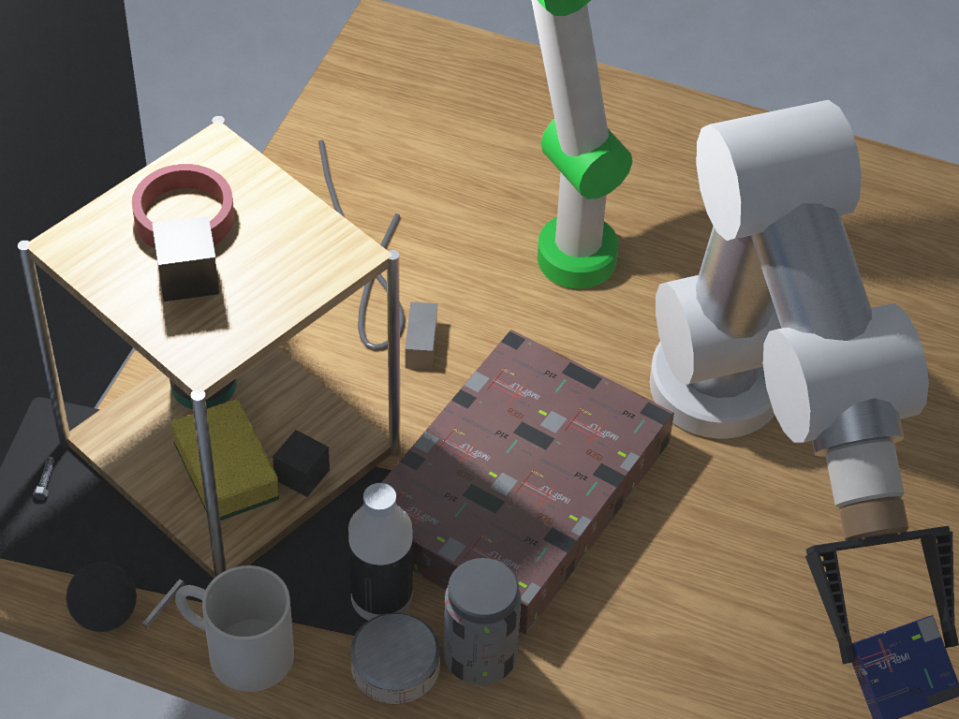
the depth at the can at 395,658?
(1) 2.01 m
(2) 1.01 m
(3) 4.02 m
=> (1) 2.01 m
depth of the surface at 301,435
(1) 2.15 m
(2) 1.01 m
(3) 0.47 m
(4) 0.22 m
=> (1) 2.15 m
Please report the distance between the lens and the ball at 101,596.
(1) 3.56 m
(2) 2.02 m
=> (2) 2.02 m
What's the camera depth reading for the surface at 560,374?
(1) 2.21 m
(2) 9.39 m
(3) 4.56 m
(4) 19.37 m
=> (1) 2.21 m
